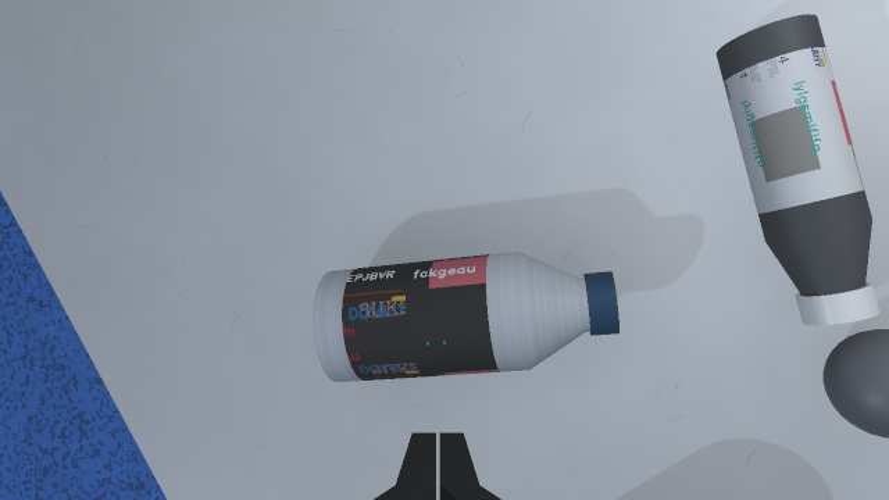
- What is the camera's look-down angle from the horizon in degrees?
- 78 deg
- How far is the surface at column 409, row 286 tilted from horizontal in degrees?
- 38 deg
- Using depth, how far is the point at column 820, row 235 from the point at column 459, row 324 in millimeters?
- 161 millimetres
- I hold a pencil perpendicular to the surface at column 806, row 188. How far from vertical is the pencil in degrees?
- 20 deg
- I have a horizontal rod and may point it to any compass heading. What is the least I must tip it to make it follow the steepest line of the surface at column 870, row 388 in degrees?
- 39 deg
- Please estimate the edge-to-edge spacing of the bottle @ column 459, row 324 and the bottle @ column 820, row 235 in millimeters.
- 73 millimetres
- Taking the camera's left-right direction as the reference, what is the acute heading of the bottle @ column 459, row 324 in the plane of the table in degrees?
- 6 deg
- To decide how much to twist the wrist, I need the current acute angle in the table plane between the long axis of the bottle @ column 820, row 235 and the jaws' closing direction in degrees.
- 76 deg
